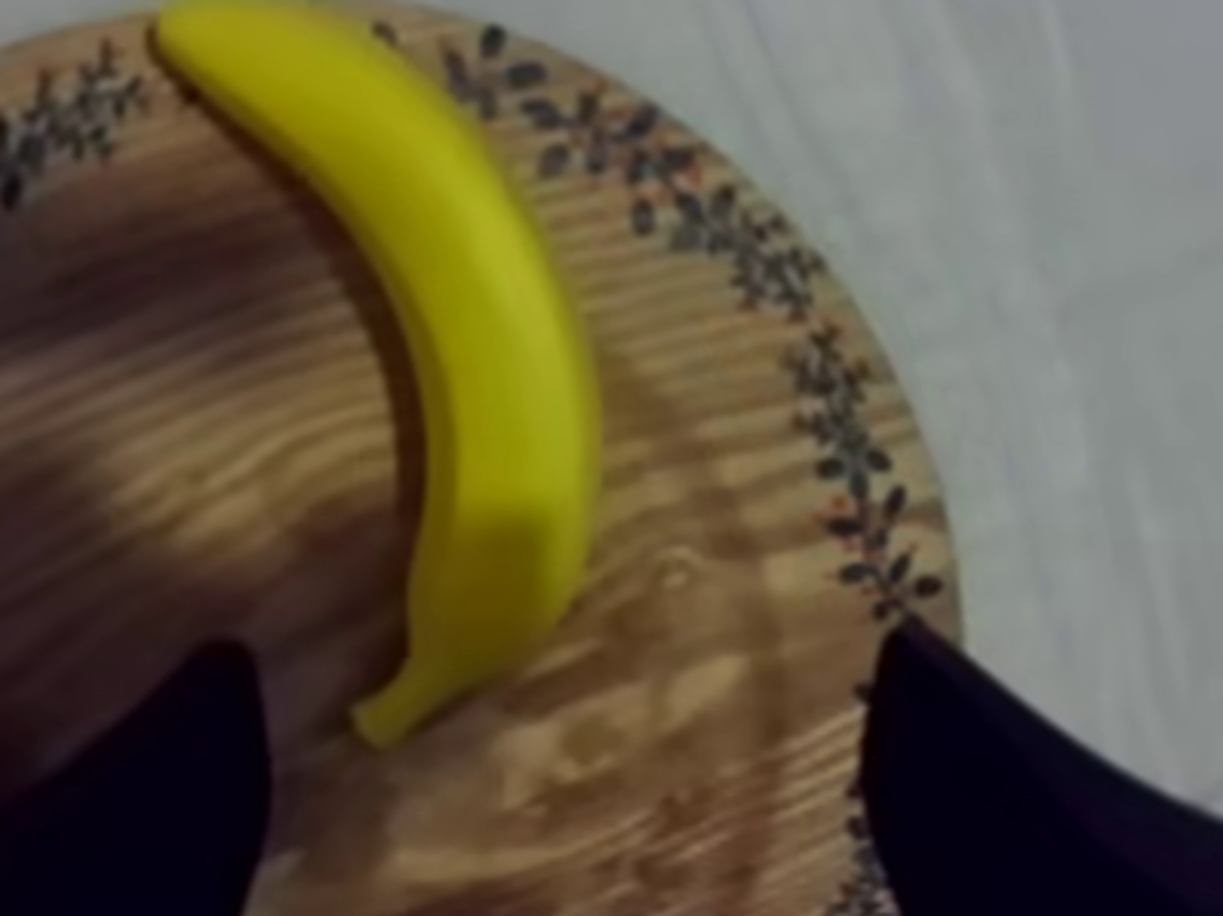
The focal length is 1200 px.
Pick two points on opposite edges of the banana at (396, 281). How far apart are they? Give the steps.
Physical size: about 14.4 cm
Edge pixels: (316, 3), (509, 667)
Size in the image = sqrt((509 - 316)^2 + (667 - 3)^2) = 691 px
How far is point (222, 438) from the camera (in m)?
0.249
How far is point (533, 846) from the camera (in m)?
0.272
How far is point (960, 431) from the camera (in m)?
0.310
